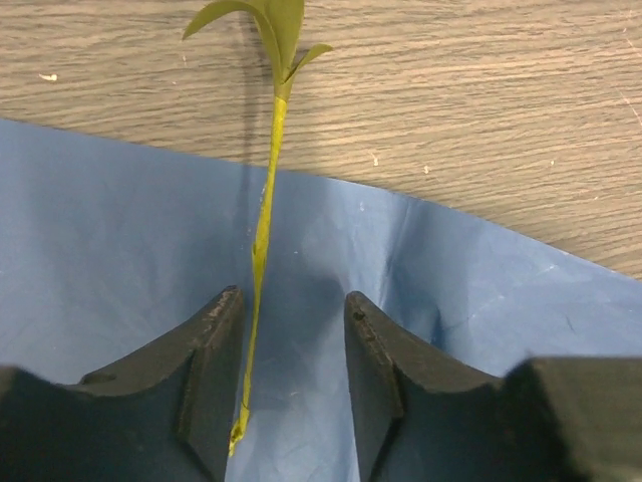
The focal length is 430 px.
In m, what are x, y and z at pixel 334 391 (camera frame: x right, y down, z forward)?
(0.005, 0.054, 0.155)

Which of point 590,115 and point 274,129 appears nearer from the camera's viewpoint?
point 274,129

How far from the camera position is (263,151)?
5.62 inches

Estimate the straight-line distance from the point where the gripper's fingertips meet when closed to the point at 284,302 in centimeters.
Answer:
0.4

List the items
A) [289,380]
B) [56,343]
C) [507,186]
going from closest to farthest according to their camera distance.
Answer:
[56,343], [289,380], [507,186]

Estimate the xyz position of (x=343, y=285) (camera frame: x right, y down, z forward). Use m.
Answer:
(0.008, 0.015, 0.151)

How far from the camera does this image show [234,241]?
0.464ft

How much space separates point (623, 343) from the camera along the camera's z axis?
0.141 m

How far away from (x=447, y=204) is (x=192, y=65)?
0.333ft

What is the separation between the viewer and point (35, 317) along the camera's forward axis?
0.127 m

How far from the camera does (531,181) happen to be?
173 mm

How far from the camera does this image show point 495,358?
143mm

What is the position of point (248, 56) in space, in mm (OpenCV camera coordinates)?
(-24, -59, 139)

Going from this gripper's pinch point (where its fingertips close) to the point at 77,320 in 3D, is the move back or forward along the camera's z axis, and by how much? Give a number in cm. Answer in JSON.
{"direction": "back", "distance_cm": 1.8}

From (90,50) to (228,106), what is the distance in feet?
0.142

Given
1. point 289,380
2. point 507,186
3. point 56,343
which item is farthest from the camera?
point 507,186

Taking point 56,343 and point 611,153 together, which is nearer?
point 56,343

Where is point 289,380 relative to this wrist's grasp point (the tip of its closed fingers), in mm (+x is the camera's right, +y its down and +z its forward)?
(-1, 30, 1)

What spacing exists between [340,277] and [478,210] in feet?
0.201

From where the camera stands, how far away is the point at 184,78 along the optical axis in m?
0.134

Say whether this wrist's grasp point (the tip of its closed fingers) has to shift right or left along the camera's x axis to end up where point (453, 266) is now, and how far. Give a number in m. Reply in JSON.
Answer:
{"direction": "right", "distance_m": 0.054}

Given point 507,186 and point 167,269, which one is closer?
point 167,269

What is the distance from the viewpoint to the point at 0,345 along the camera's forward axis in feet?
0.411

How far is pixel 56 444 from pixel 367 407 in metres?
0.064

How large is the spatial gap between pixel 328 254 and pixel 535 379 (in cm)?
11.5

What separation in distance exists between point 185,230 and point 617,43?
0.602 ft

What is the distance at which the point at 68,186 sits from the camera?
127mm
